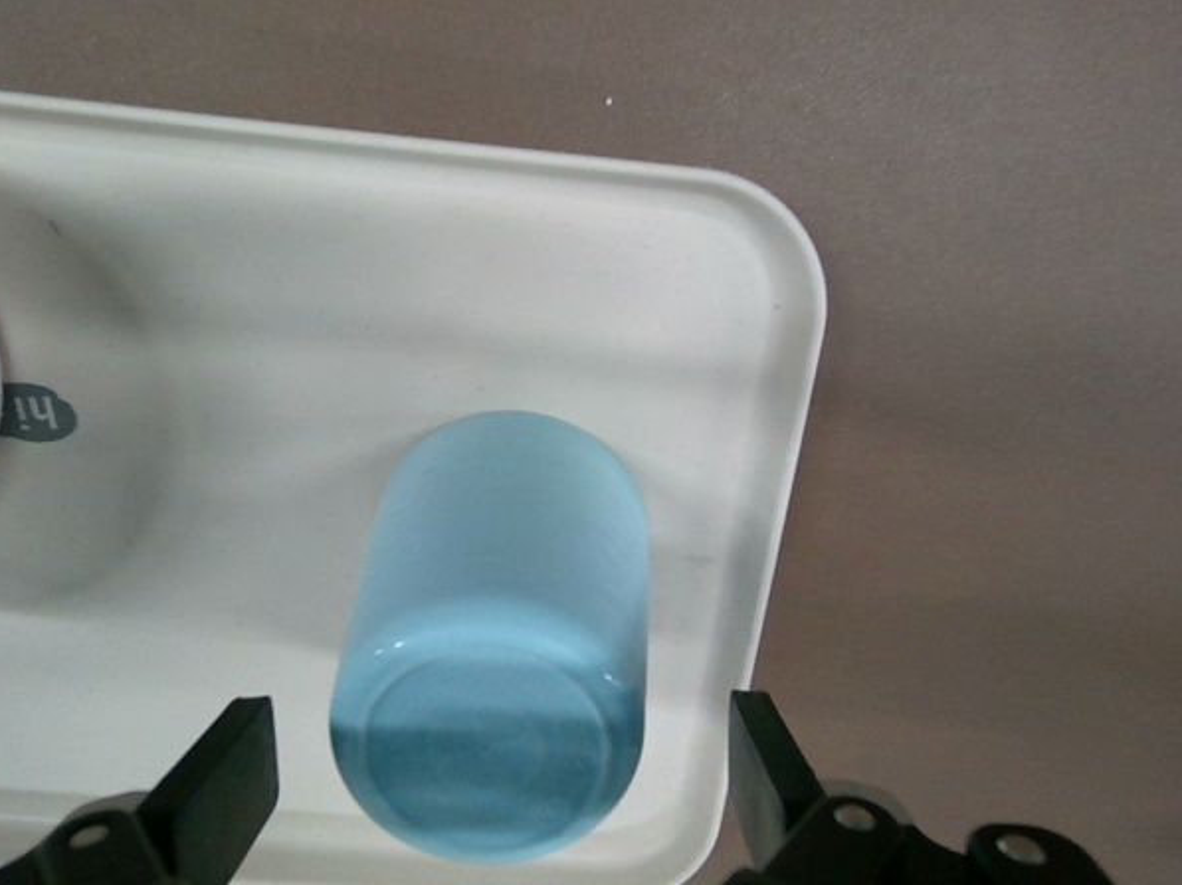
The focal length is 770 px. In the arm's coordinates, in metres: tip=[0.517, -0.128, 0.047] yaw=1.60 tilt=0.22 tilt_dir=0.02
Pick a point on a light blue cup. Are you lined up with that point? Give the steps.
Light blue cup: at (490, 711)
Going straight down, the gripper lands at: (506, 708)
Gap right in the picture ~ 0.000 m
Gap up in the picture ~ 0.026 m
Picture right, in the arm's axes = (cos(yaw), sin(yaw)) = (cos(1.60), sin(1.60)) = (-0.029, 1.000)
Picture up, in the arm's axes = (-sin(yaw), cos(yaw)) = (-1.000, -0.029)
Move = gap right * picture right + gap up * picture up = 0.000 * (-0.029, 1.000) + 0.026 * (-1.000, -0.029) = (-0.026, -0.001) m
Goal = tip + move = (0.517, -0.128) + (-0.026, -0.001) = (0.491, -0.129) m
Length of the move = sqrt((-0.026)**2 + (-0.001)**2) = 0.026 m
Lined up (within 0.02 m)? 0.026 >= 0.02, so no
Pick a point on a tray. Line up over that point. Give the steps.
Tray: at (246, 309)
Going straight down, the gripper lands at: (506, 708)
Gap right in the picture ~ -0.065 m
Gap up in the picture ~ 0.079 m
Picture right, in the arm's axes = (cos(yaw), sin(yaw)) = (cos(1.60), sin(1.60)) = (-0.029, 1.000)
Picture up, in the arm's axes = (-sin(yaw), cos(yaw)) = (-1.000, -0.029)
Move = gap right * picture right + gap up * picture up = -0.065 * (-0.029, 1.000) + 0.079 * (-1.000, -0.029) = (-0.077, -0.067) m
Goal = tip + move = (0.517, -0.128) + (-0.077, -0.067) = (0.440, -0.195) m
Length of the move = sqrt((-0.077)**2 + (-0.067)**2) = 0.102 m
Lined up before the move (within 0.02 m)? 0.102 >= 0.02, so no
